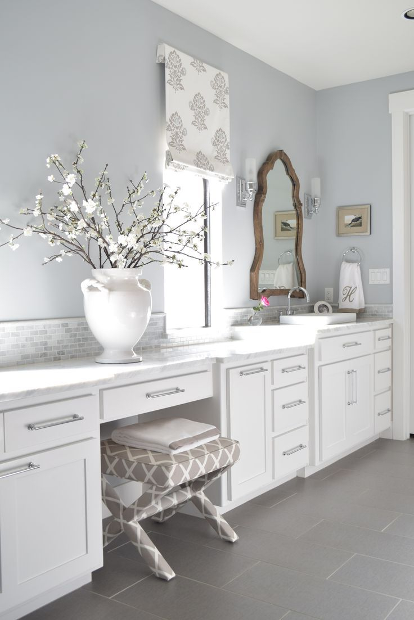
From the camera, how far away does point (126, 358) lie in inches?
99.2

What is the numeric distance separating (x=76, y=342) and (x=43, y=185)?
70 centimetres

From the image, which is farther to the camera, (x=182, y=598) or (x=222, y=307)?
(x=222, y=307)

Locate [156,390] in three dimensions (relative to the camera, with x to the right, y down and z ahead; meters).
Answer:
(-0.20, 0.32, 2.43)

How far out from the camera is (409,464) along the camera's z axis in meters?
3.73

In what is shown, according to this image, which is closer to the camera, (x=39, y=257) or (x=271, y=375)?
(x=39, y=257)

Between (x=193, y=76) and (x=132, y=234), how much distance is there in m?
1.35

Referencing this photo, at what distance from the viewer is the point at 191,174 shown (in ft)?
11.2

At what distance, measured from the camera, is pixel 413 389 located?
4.46 metres

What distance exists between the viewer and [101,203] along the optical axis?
2.89 meters

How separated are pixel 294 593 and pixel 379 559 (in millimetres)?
462

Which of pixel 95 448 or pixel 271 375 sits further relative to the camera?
pixel 271 375

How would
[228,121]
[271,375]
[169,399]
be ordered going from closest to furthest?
[169,399], [271,375], [228,121]

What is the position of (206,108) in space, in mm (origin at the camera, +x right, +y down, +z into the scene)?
(-5, -1154, 3469)

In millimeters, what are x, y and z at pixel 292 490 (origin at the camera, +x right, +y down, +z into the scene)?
(457, 969, 3258)

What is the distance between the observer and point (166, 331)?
10.7 ft

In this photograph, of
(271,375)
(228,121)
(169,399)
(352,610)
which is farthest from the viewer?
(228,121)

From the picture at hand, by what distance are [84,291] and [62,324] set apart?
0.22 metres

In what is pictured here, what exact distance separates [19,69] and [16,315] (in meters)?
1.01

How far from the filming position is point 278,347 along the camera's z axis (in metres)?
3.12

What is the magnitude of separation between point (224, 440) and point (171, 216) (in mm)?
1435

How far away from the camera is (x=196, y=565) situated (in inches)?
93.4

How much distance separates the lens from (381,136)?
176 inches
